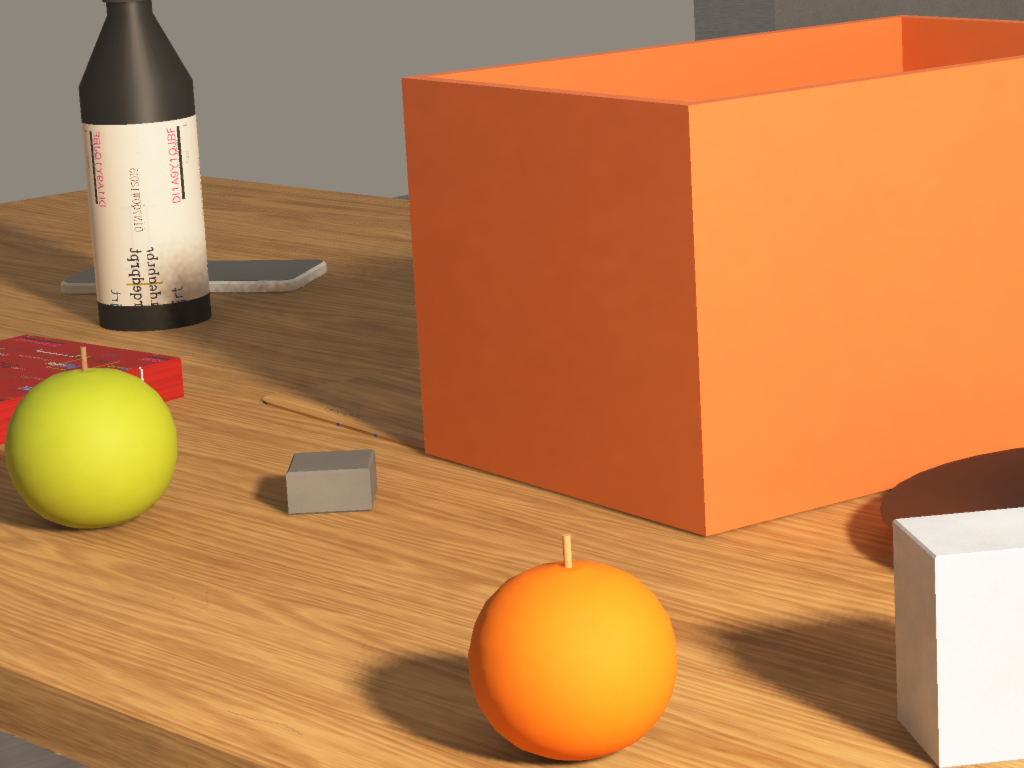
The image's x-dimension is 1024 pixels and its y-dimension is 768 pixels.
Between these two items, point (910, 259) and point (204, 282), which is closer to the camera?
point (910, 259)

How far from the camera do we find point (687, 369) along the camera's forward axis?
1.06 m

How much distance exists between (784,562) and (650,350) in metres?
0.10

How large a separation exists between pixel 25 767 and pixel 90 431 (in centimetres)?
136.9

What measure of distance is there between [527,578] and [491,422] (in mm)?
356

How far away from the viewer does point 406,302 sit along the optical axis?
160.5 centimetres

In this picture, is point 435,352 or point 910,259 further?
point 435,352

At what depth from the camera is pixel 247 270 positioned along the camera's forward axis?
5.566 ft

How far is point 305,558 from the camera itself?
1.07 metres

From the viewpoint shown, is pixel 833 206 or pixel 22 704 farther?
pixel 833 206

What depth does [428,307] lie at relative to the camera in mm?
1207

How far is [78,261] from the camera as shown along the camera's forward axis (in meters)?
1.82

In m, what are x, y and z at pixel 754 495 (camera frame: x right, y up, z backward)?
(0.097, -0.044, -1.081)

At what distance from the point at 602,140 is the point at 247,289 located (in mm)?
613

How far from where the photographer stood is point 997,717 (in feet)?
2.66

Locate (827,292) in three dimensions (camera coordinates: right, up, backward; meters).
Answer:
(0.126, 0.037, -1.088)

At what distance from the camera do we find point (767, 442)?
1081mm
